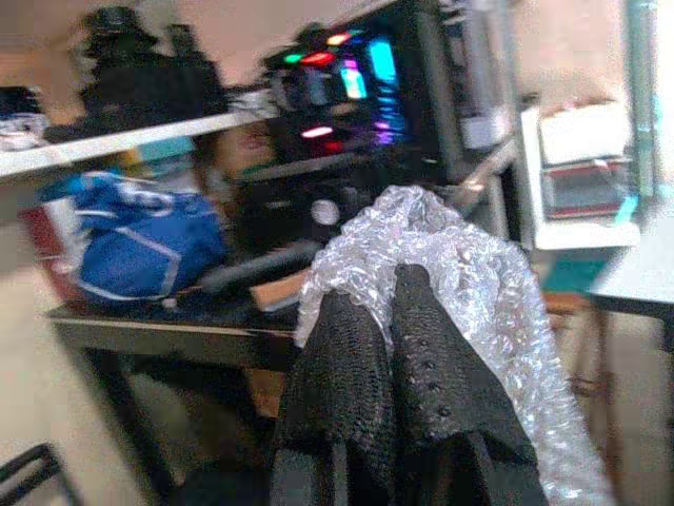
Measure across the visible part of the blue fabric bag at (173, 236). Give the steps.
Actual size: about 22.3 cm
Edge pixels: (90, 240), (219, 234)
Size in pixels = sqrt((219 - 90)^2 + (240 - 234)^2) = 129 px
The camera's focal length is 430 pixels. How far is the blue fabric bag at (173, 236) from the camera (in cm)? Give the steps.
Depth = focal length * actual size / size in pixels = 430 * 22.3 / 129 = 74.3 cm
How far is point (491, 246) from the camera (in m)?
0.126
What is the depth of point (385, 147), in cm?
96.6
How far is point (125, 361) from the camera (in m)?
0.906
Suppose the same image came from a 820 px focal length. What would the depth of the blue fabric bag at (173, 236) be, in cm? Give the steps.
Depth = focal length * actual size / size in pixels = 820 * 22.3 / 129 = 141.8 cm
